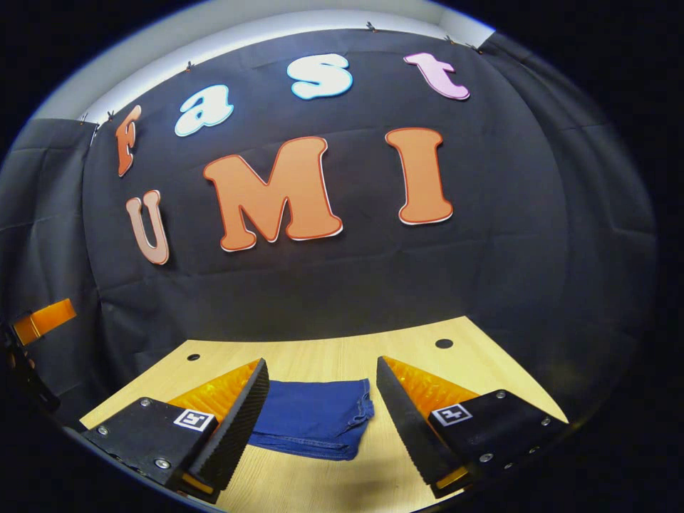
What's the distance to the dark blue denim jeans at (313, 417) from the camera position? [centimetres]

33.9 cm

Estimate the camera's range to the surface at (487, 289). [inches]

27.9 in

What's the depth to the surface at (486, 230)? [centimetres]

64.7 cm

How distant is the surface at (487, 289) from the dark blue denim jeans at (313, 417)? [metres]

0.729 m

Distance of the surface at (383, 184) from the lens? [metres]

0.587 m

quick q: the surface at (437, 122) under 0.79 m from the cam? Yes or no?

yes

